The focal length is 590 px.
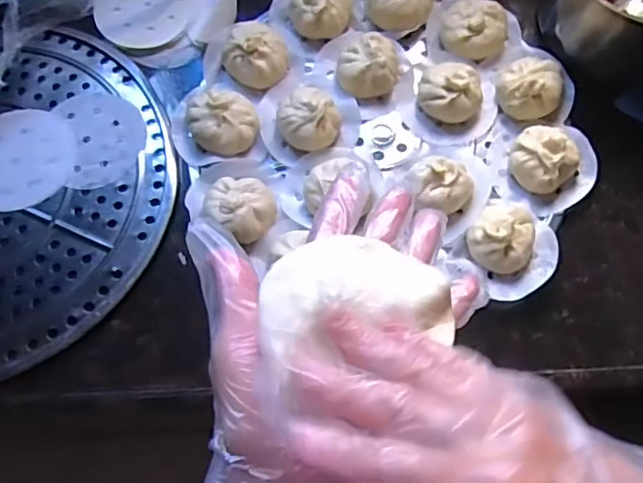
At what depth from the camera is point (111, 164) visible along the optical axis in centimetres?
54.9

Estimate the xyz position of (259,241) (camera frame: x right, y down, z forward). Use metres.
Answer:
(-0.051, 0.000, 0.506)

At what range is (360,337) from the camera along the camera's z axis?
25.4 cm

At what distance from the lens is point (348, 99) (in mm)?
553

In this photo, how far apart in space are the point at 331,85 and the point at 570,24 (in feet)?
0.789

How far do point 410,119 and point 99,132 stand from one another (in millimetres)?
291

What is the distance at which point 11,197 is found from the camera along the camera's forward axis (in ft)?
1.782

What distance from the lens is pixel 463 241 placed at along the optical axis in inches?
19.56

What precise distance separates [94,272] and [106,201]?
0.066m

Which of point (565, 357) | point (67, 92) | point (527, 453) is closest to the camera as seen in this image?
point (527, 453)

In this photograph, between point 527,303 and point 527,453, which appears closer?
point 527,453

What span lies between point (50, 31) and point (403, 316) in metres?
0.516

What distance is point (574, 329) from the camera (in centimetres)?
47.2

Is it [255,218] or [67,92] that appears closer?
[255,218]

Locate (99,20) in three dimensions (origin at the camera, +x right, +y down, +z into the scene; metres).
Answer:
(-0.221, -0.222, 0.606)

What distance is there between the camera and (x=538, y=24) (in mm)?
591

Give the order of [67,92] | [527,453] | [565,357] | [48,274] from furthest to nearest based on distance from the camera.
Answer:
[67,92]
[48,274]
[565,357]
[527,453]

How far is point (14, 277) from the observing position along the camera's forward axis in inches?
20.32

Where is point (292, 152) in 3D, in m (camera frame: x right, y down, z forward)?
(-0.026, -0.082, 0.543)

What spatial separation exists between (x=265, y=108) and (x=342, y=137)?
7.6cm

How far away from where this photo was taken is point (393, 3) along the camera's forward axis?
563 millimetres

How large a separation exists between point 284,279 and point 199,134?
0.298m

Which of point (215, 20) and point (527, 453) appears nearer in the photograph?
point (527, 453)
